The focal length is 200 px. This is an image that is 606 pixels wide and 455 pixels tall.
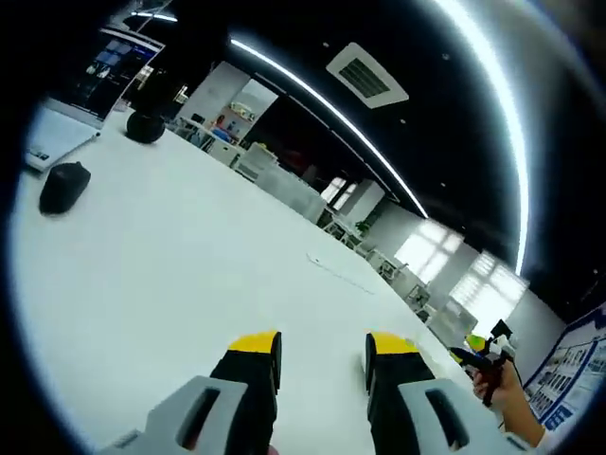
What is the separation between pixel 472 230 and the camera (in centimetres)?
359.9

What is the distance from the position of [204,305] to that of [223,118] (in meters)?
4.015

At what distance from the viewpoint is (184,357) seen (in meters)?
0.105

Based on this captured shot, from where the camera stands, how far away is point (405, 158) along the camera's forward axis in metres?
3.403

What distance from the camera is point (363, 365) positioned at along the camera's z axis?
25.2 cm

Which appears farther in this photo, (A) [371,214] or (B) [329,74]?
(A) [371,214]

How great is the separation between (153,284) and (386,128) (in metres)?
3.621

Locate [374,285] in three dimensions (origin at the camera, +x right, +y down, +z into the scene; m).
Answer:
(0.233, 0.178, 0.806)

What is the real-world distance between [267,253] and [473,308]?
498.3cm

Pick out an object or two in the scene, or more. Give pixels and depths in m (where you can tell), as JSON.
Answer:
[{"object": "wall posters", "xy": [573, 374]}, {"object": "white tabletop", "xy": [189, 275], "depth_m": 0.182}]

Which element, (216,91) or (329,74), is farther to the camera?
(216,91)

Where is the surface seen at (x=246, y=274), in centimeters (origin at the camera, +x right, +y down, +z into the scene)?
(-10.3, 4.4, 26.9)

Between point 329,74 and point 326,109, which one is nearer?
point 329,74

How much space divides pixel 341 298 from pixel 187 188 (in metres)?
0.424

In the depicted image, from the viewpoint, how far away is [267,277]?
303 millimetres

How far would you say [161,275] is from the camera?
0.489 ft

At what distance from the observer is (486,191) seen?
216.9cm

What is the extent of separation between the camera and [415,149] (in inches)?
112.02
